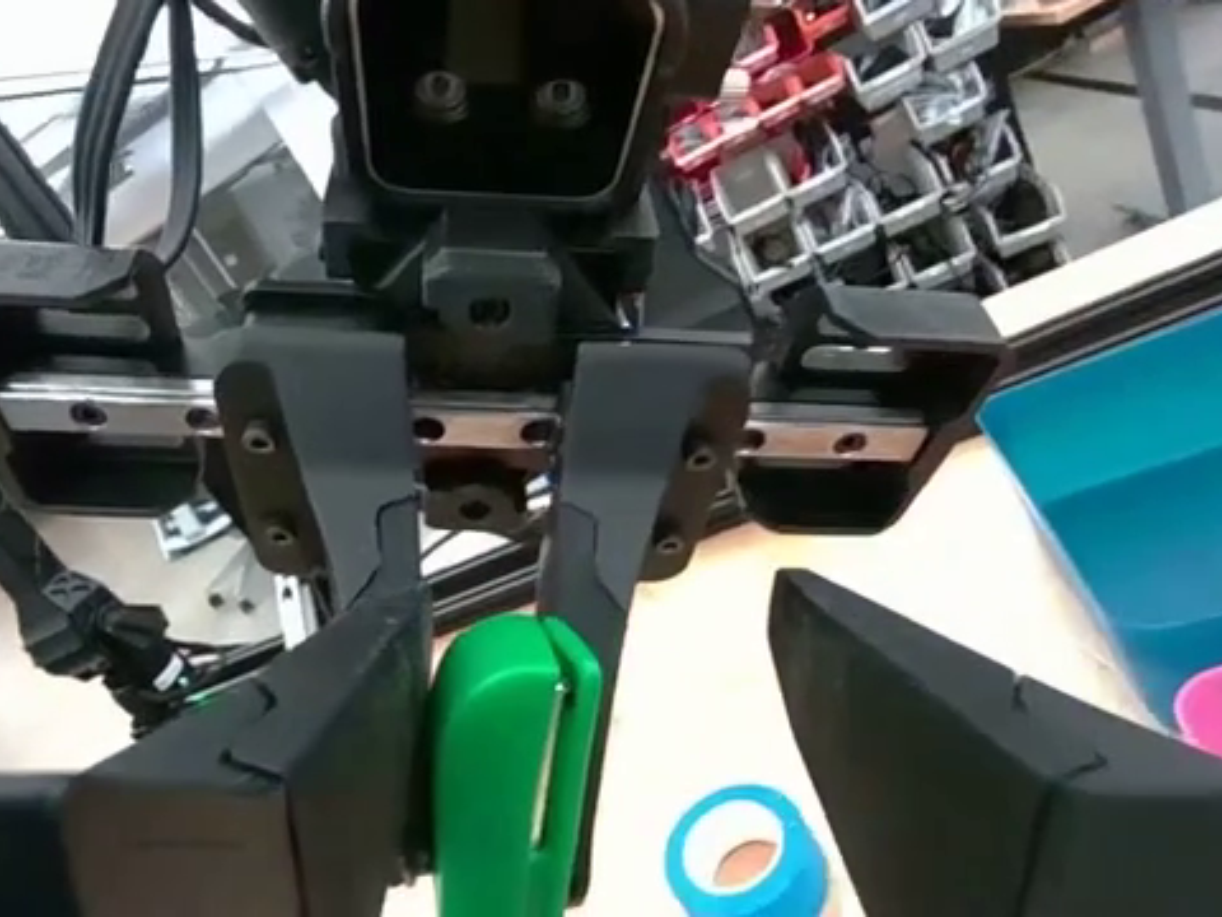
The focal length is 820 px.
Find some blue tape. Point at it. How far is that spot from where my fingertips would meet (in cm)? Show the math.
Where the fingertips would meet: pixel (599, 602), depth ≈ 10.9 cm
Blue tape: pixel (803, 857), depth ≈ 32.0 cm
Forward = object depth − fingertip depth = 32.0 − 10.9 = 21.1 cm
Right of the fingertips ≈ 10.1 cm
Down from the fingertips ≈ 13.7 cm
Straight-line distance = √(forward² + right² + down²) = √(21.1² + 10.1² + 13.7²) = 27.1 cm
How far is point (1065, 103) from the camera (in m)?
3.31
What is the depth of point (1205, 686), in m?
0.25
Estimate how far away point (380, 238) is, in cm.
14.6
